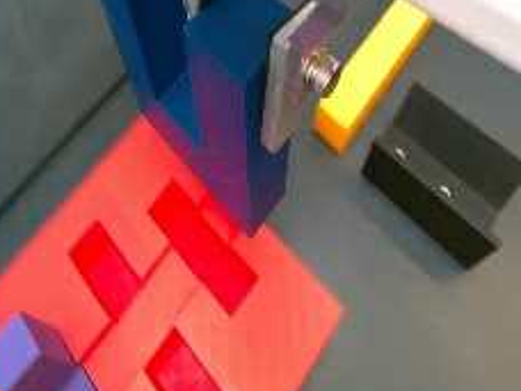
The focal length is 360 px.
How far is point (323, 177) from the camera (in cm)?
38.2
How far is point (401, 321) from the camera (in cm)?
32.4
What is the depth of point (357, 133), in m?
0.397
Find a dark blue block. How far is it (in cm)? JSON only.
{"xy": [202, 83], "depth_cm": 14.8}
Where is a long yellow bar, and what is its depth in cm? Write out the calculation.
Location: (369, 72)
Edge pixels: (351, 61), (386, 86)
Span in the image = √((386 - 351)² + (86 - 61)²) = 43 px
Physical span ≈ 4.3 cm
Distance from the camera = focal length × physical span / span in the image = 360 × 4.3 / 43 = 36.0 cm
